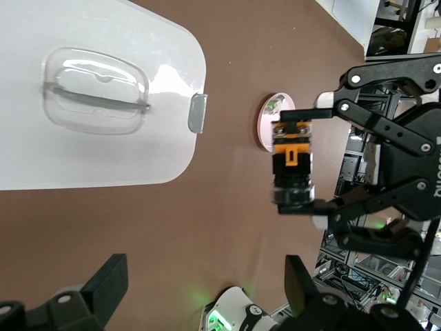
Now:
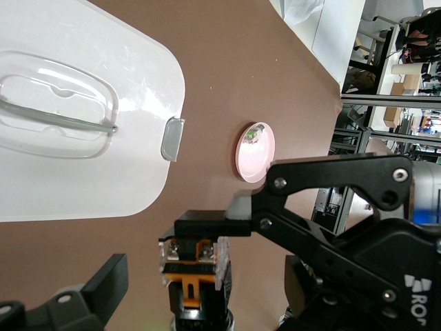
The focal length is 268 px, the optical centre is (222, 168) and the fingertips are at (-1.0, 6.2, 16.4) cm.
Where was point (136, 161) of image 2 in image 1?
[168, 134]
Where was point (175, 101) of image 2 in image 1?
[197, 78]
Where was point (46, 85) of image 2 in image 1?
[91, 74]
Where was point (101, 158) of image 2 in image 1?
[138, 133]
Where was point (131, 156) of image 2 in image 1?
[163, 130]
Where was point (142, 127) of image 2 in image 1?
[170, 104]
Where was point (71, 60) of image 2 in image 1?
[108, 50]
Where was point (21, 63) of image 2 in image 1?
[71, 56]
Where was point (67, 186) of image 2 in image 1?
[114, 158]
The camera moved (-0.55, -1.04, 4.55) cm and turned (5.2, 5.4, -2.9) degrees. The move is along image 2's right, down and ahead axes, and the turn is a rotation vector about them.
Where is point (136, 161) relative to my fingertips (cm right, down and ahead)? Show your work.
In image 1: (168, 134)
Lens distortion: small
With the camera's turn undone = (168, 134) rotated by (-5.2, -5.4, 2.9) degrees = (143, 155)
Parallax in x = 143 − 136 = 7 px, too small to triangulate
Depth ≈ 35.1 cm
Right of the camera = (x − centre x) × depth / focal length = (136 − 222) × 35.1 / 268 = -11.3 cm
Down from the camera = (y − centre y) × depth / focal length = (161 − 168) × 35.1 / 268 = -0.9 cm
Offset = (right, down, depth) − fingertips = (-11.3, -0.9, 35.1) − (-1.0, 6.2, 16.4) = (-10.3, -7.1, 18.7) cm
If I closed now, would that point be between the fingertips? no
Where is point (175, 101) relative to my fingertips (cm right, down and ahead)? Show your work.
In image 1: (197, 78)
Lens distortion: small
With the camera's turn undone = (197, 78) rotated by (-5.2, -5.4, 2.9) degrees = (176, 102)
Parallax in x = 176 − 175 = 1 px, too small to triangulate
Depth ≈ 37.6 cm
Right of the camera = (x − centre x) × depth / focal length = (175 − 222) × 37.6 / 268 = -6.6 cm
Down from the camera = (y − centre y) × depth / focal length = (101 − 168) × 37.6 / 268 = -9.4 cm
Offset = (right, down, depth) − fingertips = (-6.6, -9.4, 37.6) − (-1.0, 6.2, 16.4) = (-5.6, -15.6, 21.2) cm
If I closed now, would that point be between the fingertips? no
